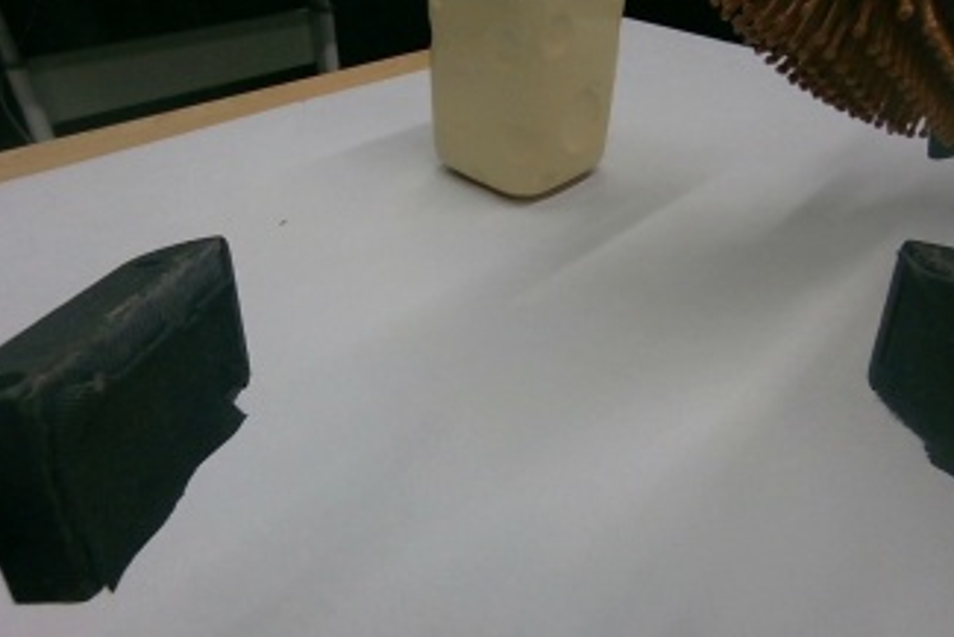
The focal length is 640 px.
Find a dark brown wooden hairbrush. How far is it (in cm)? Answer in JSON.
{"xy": [908, 80], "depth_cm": 20.5}
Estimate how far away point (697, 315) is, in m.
0.271
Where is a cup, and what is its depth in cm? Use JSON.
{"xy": [523, 10], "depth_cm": 28.7}
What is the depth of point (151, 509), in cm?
6.8
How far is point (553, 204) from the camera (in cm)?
34.9
